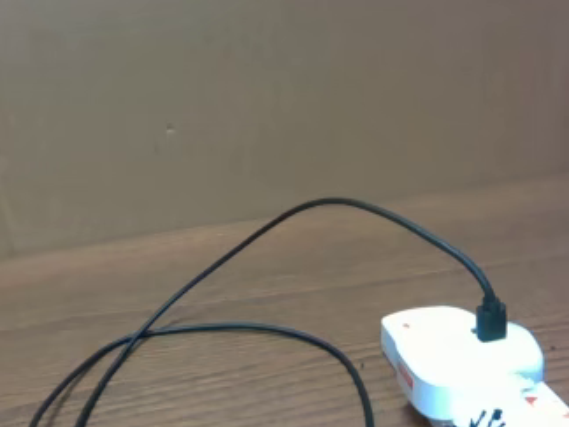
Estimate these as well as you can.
* **the brown cardboard wall located at column 150, row 76 distance to camera:** 564 mm.
* **distance from camera to the surface at column 208, row 403:** 378 mm.
* **the brown cardboard wall located at column 150, row 76 to the surface at column 185, row 16 straight line:** 66 mm.
* **depth at the surface at column 513, row 389:** 315 mm.
* **the surface at column 315, row 57 distance to camera:** 588 mm.
